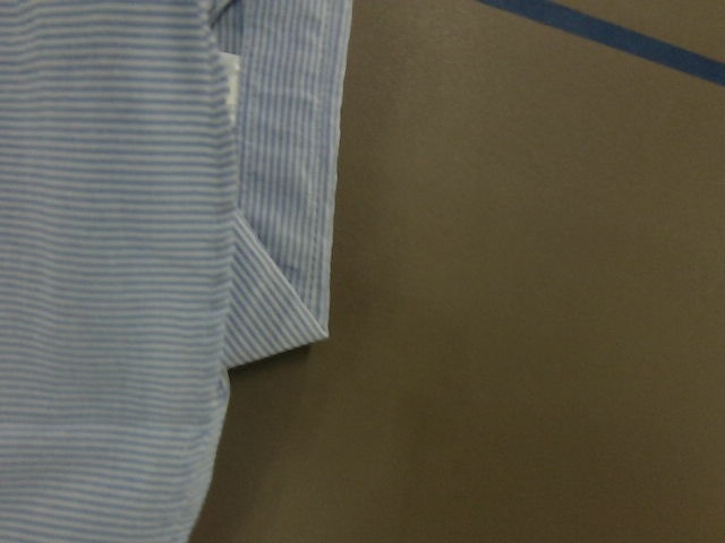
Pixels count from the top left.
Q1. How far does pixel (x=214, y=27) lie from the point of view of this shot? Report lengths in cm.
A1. approximately 18.3 cm

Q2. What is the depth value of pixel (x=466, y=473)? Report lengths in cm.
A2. approximately 20.3 cm

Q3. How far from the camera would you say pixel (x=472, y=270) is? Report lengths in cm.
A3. approximately 20.6 cm

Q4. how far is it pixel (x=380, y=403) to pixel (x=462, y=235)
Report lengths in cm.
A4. approximately 7.2 cm

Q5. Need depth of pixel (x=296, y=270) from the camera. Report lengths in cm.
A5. approximately 18.5 cm

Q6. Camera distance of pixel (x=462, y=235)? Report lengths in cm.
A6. approximately 20.5 cm

